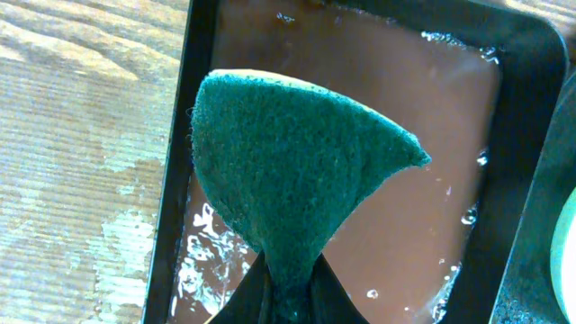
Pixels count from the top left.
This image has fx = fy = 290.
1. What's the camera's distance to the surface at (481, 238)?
Roughly 18 cm.
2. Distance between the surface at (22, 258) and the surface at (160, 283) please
Roughly 9 cm.
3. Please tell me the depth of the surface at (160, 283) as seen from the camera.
Roughly 16 cm.
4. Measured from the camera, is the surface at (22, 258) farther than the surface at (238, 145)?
Yes.
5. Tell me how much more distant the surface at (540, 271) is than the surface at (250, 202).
Roughly 12 cm.
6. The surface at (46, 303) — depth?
Roughly 18 cm.
